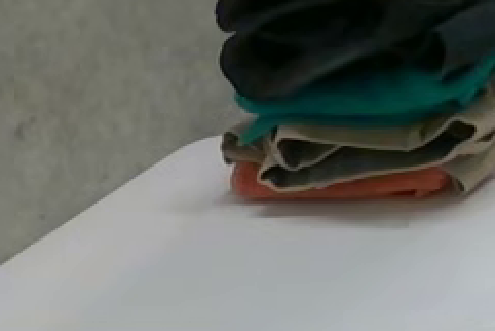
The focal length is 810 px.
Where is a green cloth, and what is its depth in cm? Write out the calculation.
Position in the image: (401, 95)
Endpoints: (389, 72), (400, 125)
Size in the image = sqrt((400 - 389)^2 + (125 - 72)^2) = 54 px
Actual size ≈ 3.9 cm
Distance = focal length * actual size / size in the image = 810 * 3.9 / 54 = 58.5 cm
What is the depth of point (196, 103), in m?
1.004
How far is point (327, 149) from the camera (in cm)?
60.5
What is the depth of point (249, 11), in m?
0.596
